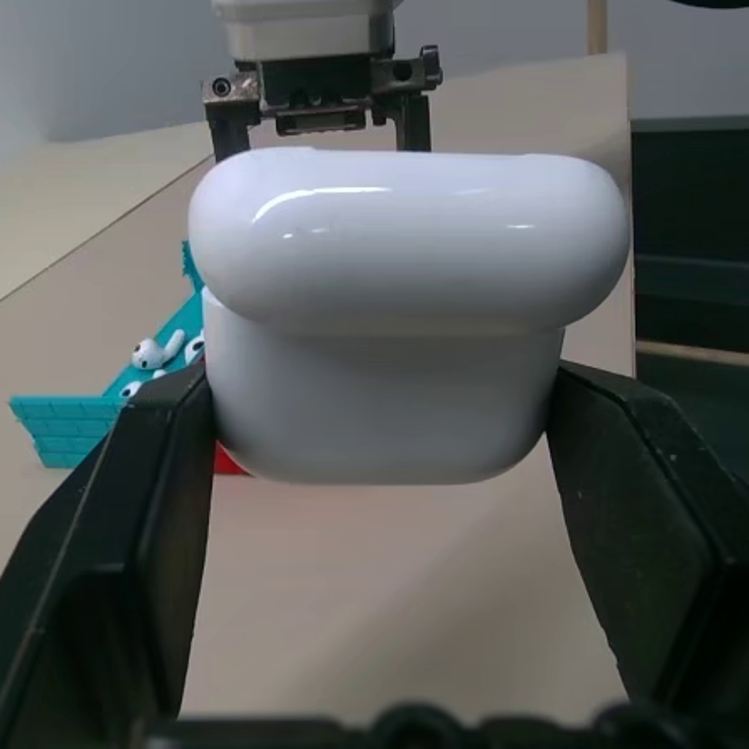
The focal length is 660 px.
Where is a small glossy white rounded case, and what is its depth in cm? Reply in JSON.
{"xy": [395, 293], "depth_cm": 7.0}
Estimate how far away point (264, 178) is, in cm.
7.0
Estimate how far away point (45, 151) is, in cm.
90.8
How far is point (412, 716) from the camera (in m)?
0.05
